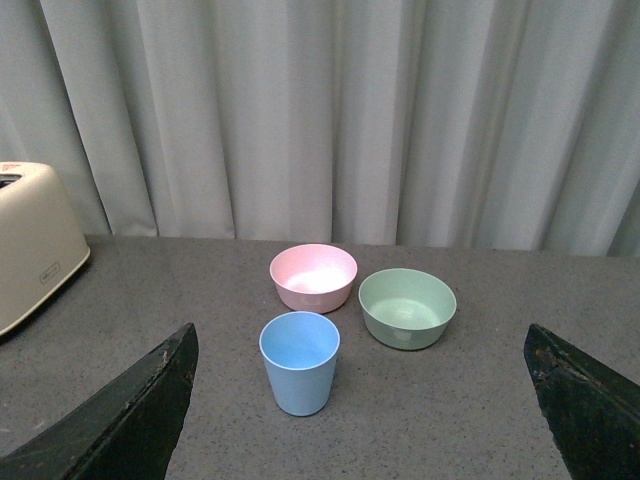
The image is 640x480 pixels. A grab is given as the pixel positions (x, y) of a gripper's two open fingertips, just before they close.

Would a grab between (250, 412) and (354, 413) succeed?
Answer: No

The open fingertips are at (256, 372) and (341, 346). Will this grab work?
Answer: Yes

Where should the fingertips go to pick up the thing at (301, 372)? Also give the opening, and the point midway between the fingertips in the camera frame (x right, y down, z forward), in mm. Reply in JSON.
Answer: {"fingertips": [[255, 361], [345, 356]], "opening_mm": 90, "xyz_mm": [-20, 114, 396]}

